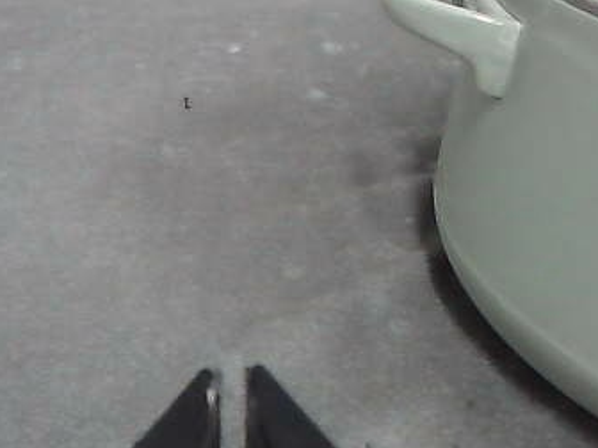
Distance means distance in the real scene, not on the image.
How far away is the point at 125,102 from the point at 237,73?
7.8 cm

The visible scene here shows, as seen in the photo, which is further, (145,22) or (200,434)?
(145,22)

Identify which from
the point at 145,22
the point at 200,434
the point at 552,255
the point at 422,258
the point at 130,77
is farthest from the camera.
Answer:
the point at 145,22

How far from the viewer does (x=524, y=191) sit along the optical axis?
0.254m

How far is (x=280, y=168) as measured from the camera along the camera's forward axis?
0.410m

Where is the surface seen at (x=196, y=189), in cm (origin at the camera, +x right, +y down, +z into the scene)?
(-5.0, -1.7, 39.0)

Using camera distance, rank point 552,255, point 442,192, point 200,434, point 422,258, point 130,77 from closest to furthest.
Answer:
1. point 200,434
2. point 552,255
3. point 442,192
4. point 422,258
5. point 130,77

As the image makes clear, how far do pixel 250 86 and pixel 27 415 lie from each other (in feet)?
0.898

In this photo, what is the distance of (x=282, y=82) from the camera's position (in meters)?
0.497

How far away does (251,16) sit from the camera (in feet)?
1.934

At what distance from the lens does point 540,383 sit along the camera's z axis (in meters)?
0.296

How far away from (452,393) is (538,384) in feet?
0.103

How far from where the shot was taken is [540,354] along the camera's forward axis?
0.879ft

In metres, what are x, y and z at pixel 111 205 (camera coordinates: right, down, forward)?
(-0.088, -0.009, 0.374)

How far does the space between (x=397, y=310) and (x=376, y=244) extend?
45 millimetres

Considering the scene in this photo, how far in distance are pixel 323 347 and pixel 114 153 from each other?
0.174m

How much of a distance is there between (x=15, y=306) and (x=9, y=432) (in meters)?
0.064

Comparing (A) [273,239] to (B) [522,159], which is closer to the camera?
(B) [522,159]

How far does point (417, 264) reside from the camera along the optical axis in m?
0.349

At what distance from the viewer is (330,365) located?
296 mm

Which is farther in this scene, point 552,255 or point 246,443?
point 552,255

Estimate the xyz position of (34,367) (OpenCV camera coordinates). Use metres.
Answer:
(-0.095, 0.051, 0.286)

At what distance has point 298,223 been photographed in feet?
1.216
